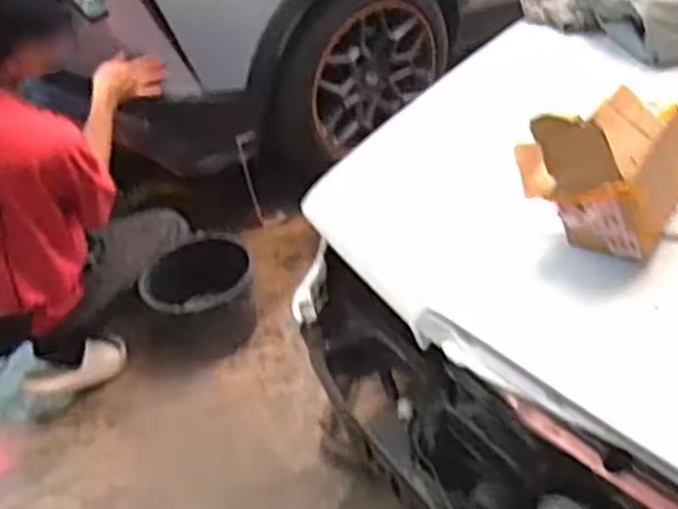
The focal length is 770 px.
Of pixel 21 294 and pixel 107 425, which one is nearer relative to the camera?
pixel 21 294

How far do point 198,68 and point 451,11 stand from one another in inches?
34.61

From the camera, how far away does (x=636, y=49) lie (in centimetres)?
134.3

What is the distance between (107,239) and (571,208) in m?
1.39

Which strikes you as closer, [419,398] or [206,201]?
[419,398]

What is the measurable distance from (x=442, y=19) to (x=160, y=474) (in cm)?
157.0

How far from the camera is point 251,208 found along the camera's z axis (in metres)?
2.59

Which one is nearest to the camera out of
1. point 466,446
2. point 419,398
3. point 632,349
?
point 632,349

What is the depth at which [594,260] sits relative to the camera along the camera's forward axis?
103.7cm

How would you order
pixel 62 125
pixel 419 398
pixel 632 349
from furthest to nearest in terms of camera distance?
pixel 62 125 → pixel 419 398 → pixel 632 349

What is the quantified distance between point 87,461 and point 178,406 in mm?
220

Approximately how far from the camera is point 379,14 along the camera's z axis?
236.3 cm

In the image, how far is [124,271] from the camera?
2131 mm

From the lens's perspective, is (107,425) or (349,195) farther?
(107,425)

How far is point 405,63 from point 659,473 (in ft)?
6.31

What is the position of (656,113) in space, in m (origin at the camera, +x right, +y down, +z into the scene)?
(0.442, -0.195, 0.989)

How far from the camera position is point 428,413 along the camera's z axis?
1.34 m

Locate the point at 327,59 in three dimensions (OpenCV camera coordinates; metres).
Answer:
(-0.024, -0.593, 2.337)

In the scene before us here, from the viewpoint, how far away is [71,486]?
6.505ft

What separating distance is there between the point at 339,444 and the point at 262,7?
1.15m

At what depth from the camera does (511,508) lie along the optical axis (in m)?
1.07

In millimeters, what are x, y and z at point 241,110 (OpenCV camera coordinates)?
(-267, -430, 2346)

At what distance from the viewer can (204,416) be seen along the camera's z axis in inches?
80.84
